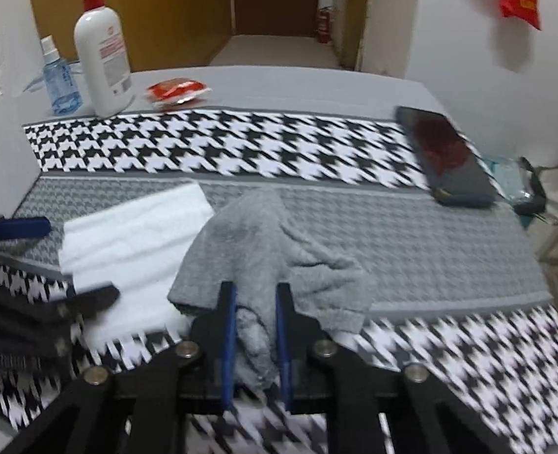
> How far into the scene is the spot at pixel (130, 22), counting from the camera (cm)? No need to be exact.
108 cm
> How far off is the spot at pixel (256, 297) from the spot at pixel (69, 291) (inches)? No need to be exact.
6 in
